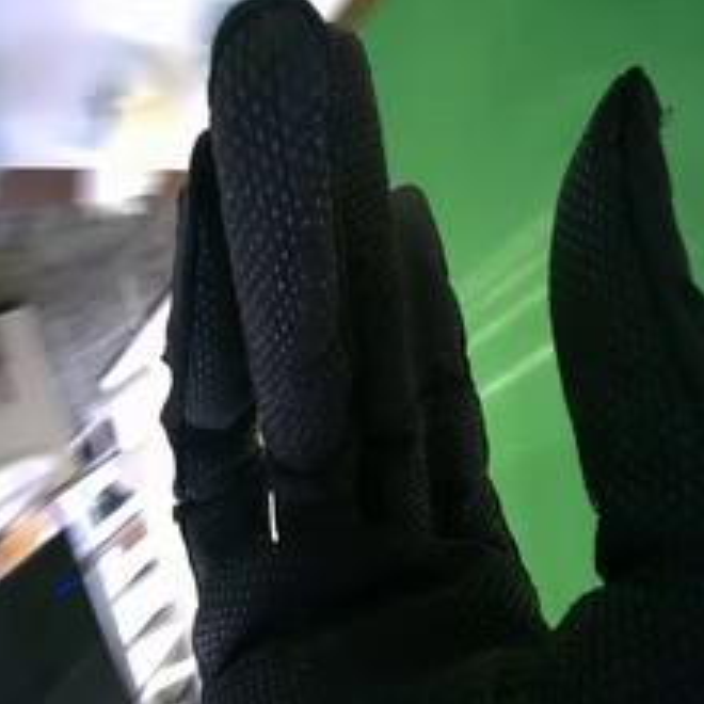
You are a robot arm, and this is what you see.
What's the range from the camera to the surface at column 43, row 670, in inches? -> 26.6 inches.
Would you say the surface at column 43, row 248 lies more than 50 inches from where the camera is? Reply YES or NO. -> YES.
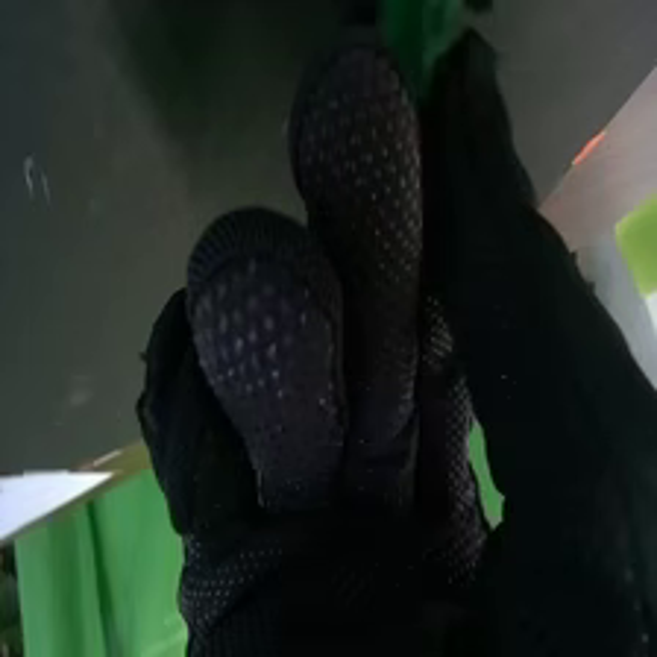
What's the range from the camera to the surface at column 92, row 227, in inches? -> 4.2 inches.
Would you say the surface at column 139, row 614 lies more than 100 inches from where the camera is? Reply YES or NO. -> NO.
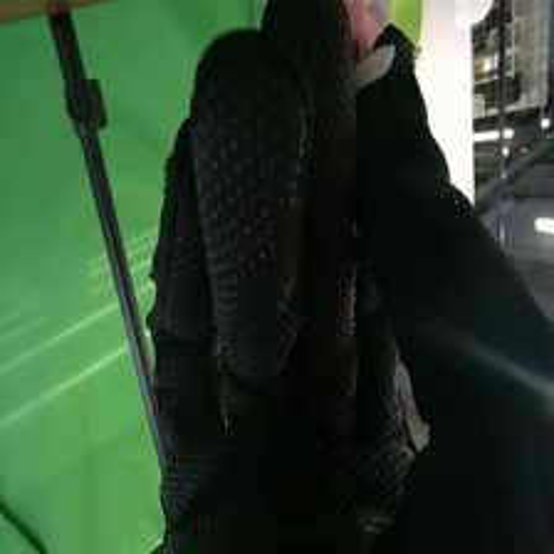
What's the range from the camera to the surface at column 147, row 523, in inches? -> 49.8 inches.
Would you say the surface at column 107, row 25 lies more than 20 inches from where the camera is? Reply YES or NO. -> YES.
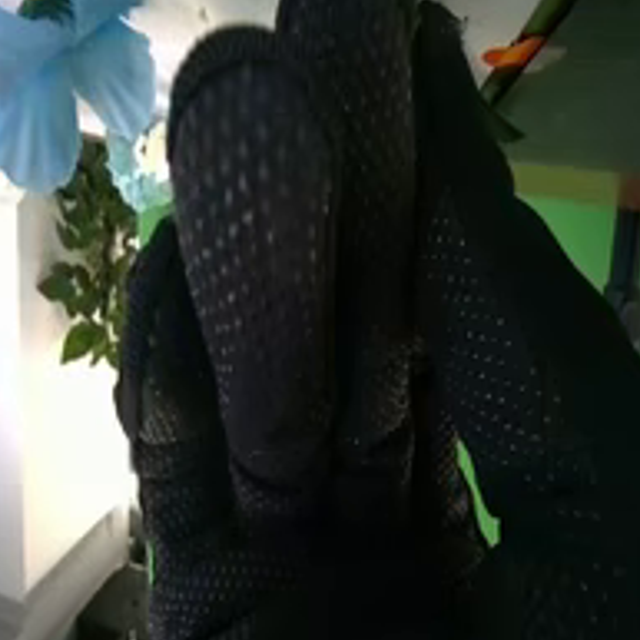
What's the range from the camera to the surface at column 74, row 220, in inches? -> 101.7 inches.
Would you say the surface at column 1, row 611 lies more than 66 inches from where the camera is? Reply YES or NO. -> YES.
